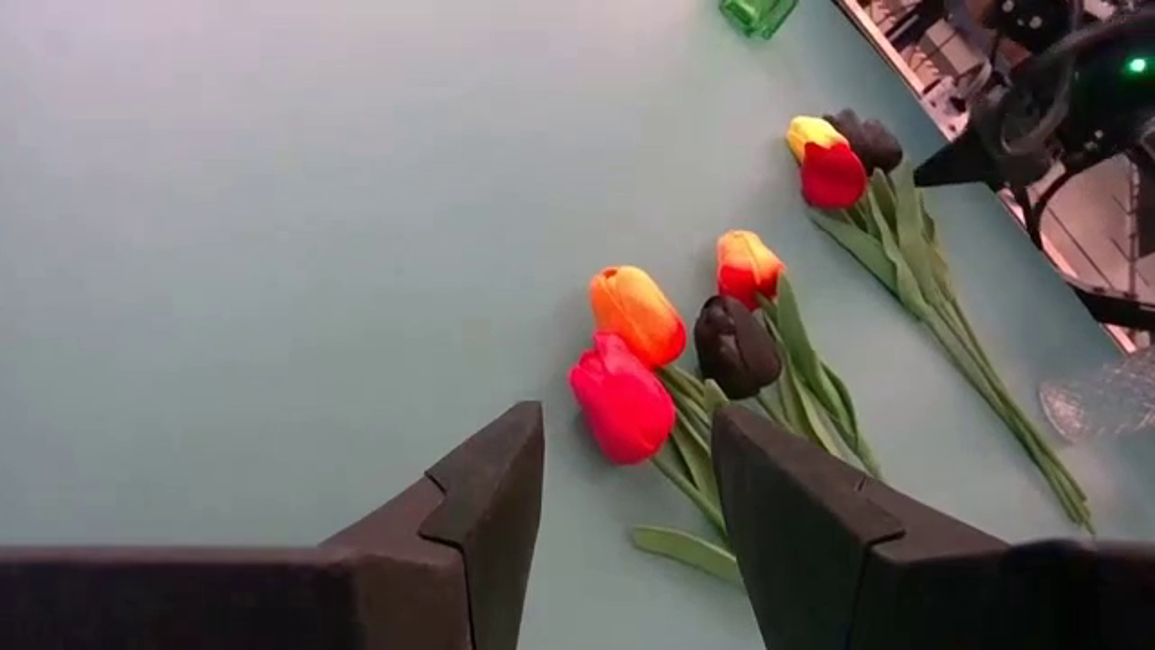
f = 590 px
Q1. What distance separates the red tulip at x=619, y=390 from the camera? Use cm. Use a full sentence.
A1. Measured from the camera, the red tulip at x=619, y=390 is 21.2 centimeters away.

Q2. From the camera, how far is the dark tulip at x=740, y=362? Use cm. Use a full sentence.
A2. The camera sees the dark tulip at x=740, y=362 at a depth of 25.2 centimeters.

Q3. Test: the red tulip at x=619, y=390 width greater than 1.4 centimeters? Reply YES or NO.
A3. YES.

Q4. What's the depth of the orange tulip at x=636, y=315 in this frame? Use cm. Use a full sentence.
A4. The distance between the lens and the orange tulip at x=636, y=315 is 22.9 centimeters.

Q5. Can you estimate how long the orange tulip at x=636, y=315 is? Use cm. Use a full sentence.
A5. Based on the photo, the length of the orange tulip at x=636, y=315 is estimated at 4.5 centimeters.

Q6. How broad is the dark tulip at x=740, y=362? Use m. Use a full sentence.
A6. The dark tulip at x=740, y=362 has a width of 0.042 meters.

